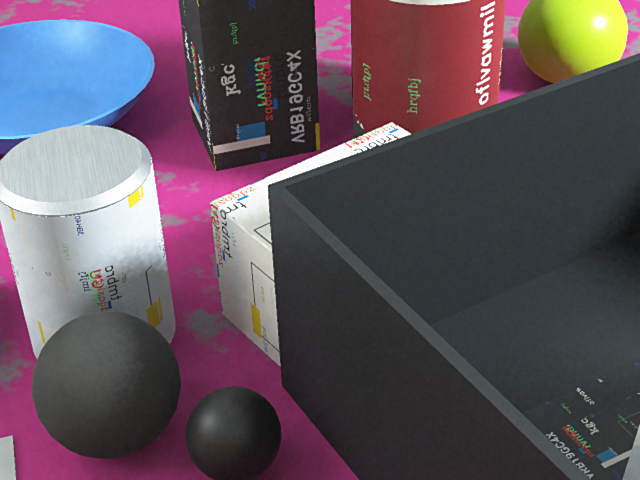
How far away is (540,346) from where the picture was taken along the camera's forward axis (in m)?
0.560

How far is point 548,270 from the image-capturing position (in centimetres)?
60.6

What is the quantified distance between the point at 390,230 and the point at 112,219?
5.09 inches

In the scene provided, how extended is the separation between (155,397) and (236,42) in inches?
10.06

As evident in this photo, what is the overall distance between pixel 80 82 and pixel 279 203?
37.1 centimetres

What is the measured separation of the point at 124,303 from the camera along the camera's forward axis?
0.525 metres

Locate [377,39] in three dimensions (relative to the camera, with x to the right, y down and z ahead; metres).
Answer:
(0.032, -0.112, 0.616)

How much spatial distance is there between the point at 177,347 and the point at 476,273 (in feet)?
0.524

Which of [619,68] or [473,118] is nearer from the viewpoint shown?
[473,118]

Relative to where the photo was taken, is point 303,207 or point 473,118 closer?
point 303,207

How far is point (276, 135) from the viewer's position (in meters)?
0.702

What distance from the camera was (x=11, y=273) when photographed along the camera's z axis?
2.055 feet

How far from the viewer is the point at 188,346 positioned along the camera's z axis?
572 millimetres

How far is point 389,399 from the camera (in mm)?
439

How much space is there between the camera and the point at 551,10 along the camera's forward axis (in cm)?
73.9

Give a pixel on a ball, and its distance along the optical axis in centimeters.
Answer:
[233,434], 47.2 centimeters

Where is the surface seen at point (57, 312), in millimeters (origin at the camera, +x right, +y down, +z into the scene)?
(-124, 34, 522)

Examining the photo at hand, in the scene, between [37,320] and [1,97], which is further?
[1,97]
